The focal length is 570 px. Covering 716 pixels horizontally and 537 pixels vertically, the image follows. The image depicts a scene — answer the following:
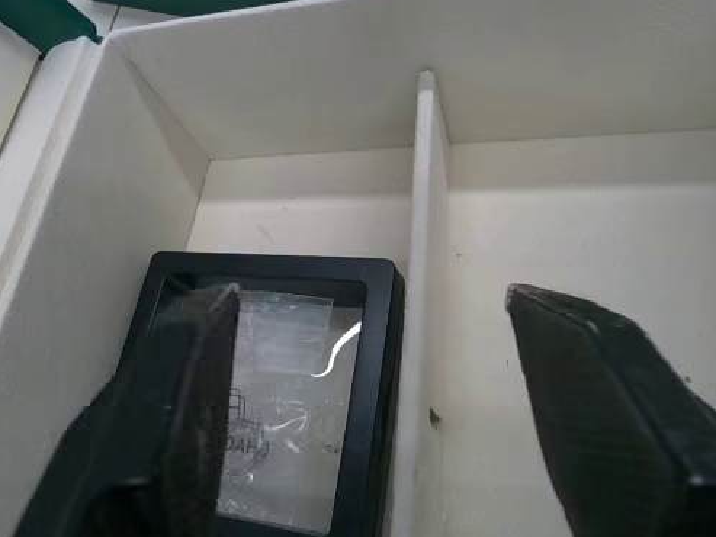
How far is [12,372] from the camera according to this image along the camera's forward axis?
0.384 feet

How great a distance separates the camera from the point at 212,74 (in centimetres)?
15.1

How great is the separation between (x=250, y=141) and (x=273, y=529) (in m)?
0.11

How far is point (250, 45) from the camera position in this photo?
14.1 centimetres

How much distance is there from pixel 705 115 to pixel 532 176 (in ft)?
0.14

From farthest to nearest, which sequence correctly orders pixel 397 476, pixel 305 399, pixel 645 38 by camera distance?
pixel 305 399 → pixel 645 38 → pixel 397 476

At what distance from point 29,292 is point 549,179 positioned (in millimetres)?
131

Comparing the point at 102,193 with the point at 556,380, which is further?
the point at 102,193

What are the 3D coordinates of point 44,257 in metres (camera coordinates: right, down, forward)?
(-0.071, -0.002, 0.125)

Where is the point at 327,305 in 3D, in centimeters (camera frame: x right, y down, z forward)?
(-0.8, 1.0, 14.9)

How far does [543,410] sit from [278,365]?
0.08 metres

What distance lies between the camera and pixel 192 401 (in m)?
0.07

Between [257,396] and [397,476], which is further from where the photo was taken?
[257,396]

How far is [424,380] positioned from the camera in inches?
4.55

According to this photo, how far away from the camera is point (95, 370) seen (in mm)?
138

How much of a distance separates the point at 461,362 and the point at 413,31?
79 millimetres

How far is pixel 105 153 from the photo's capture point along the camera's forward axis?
14.2 centimetres

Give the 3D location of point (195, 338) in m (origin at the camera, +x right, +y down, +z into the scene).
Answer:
(-0.020, 0.009, 0.071)

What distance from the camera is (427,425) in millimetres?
118

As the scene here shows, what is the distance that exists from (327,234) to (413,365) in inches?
2.64

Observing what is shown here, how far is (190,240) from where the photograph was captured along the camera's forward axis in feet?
0.58

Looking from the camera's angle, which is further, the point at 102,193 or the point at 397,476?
the point at 102,193

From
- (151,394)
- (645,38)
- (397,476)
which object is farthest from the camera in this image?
(645,38)
